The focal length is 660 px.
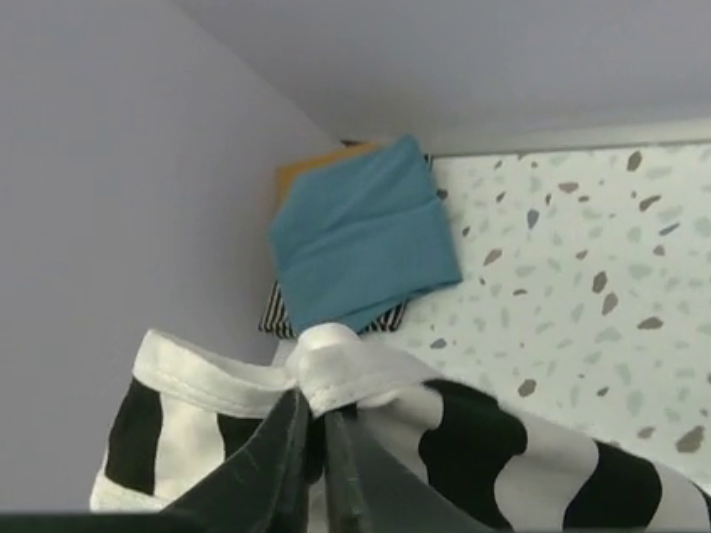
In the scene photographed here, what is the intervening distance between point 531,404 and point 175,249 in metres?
0.42

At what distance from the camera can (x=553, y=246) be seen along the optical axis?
0.64 m

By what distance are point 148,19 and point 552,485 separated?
69.2cm

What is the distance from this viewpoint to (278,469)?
9.3 centimetres

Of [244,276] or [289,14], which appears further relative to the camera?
[244,276]

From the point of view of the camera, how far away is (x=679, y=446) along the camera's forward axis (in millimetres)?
499

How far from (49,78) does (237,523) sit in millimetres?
667

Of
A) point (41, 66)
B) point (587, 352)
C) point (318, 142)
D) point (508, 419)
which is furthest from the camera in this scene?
point (318, 142)

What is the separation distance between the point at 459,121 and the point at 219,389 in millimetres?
665

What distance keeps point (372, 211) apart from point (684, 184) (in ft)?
0.98

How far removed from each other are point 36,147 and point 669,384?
602 mm

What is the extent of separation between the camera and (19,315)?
627 millimetres

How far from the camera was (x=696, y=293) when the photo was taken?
539 mm

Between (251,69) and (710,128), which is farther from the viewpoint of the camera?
(251,69)

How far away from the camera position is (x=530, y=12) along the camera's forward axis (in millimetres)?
567

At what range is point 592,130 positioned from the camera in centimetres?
66.9

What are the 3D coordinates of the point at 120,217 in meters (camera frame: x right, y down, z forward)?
(-0.251, -0.052, 0.701)

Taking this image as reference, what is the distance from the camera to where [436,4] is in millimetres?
597

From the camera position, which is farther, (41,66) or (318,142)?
(318,142)

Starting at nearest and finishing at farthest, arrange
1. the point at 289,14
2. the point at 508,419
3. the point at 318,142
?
the point at 508,419, the point at 289,14, the point at 318,142

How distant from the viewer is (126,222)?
27.81 inches

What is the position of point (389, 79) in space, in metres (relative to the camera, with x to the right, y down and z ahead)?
(0.035, -0.199, 0.733)

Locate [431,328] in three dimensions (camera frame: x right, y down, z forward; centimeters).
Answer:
(7.8, 6.5, 68.8)
